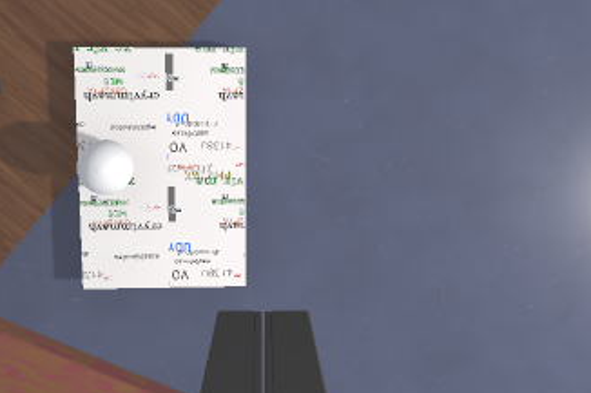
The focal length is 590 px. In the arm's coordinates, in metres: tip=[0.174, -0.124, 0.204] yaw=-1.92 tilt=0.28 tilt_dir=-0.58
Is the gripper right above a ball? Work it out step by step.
Ball: pixel (106, 167)
Spot straight below the gripper: (237, 177)
Offset right in the image ≈ -0.092 m
Offset up in the image ≈ 0.013 m
Image right, in the arm's axes = (cos(yaw), sin(yaw)) = (cos(-1.92), sin(-1.92)) = (-0.342, -0.940)
Image up, in the arm's axes = (-sin(yaw), cos(yaw)) = (0.940, -0.342)
Move = offset right · image right + offset up · image up = -0.092 · (-0.342, -0.940) + 0.013 · (0.940, -0.342) = (0.044, 0.082) m
Goal = tip + move = (0.174, -0.124) + (0.044, 0.082) = (0.218, -0.042) m
Length of the move = √(0.044² + 0.082²) = 0.093 m
Lined up (within 0.02 m)? 0.093 ≥ 0.02, so no
